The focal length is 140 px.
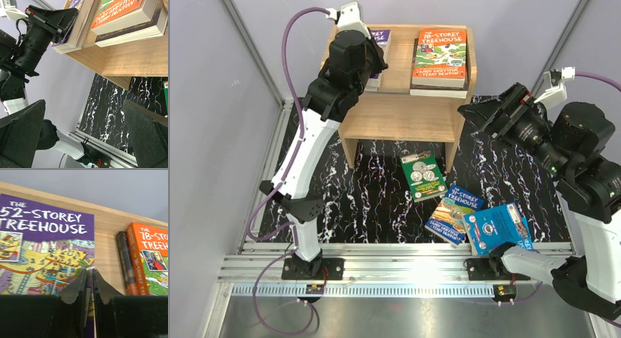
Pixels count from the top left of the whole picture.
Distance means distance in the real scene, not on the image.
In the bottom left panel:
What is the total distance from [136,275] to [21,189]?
0.703ft

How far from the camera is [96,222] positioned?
0.814ft

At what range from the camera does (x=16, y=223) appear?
168 millimetres

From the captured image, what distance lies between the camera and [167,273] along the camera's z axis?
20.6cm

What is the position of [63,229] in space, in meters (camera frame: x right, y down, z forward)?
(-0.026, -0.033, 0.183)

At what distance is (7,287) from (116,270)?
0.165 metres

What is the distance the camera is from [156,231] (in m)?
0.257

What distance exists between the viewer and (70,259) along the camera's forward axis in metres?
0.159

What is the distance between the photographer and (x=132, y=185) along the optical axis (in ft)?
1.394

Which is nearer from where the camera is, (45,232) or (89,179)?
(45,232)

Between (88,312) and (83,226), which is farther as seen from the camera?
(83,226)

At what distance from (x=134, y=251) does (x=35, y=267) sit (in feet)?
0.530

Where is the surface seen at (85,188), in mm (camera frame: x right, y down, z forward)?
(6, -203, 422)

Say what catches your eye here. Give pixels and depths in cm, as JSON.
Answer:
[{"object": "shelf", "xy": [105, 250], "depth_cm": 25.1}]

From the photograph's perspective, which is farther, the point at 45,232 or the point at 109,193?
the point at 109,193

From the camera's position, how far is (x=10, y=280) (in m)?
0.130

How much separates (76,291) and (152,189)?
491 millimetres

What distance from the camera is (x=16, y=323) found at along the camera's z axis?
0.102 feet
